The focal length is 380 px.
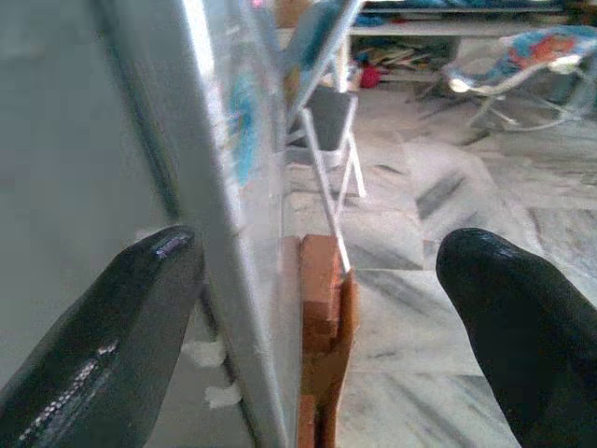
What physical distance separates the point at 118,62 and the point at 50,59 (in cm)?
2.6

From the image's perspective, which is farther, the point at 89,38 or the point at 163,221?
the point at 163,221

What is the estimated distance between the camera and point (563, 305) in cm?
6.4

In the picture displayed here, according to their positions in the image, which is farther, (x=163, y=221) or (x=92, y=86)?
(x=163, y=221)

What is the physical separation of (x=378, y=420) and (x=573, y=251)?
830 millimetres

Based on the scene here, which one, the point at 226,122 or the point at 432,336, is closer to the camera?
the point at 226,122

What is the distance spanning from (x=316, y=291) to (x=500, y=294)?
30.14 inches

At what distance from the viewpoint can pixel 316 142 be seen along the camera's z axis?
0.858 meters

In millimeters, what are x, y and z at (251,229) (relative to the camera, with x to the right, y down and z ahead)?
(-34, 4, 261)

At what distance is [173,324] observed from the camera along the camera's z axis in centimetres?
8.1

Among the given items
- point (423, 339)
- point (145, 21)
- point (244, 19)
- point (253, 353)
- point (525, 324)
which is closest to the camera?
point (525, 324)

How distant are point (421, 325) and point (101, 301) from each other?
101.0 cm

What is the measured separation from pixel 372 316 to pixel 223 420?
648 millimetres

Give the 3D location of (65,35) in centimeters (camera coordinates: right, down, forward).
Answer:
(-9.2, -7.3, 14.8)

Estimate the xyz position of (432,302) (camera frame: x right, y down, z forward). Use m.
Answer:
(0.356, 0.217, 1.030)

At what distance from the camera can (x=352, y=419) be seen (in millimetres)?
816

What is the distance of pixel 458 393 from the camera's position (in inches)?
33.40

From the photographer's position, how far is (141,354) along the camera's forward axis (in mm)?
65

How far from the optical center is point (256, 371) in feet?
1.115

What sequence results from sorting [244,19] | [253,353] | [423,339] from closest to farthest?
[244,19] → [253,353] → [423,339]

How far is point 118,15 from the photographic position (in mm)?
145

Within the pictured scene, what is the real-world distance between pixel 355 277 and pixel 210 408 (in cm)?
76.2

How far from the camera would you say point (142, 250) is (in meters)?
0.078
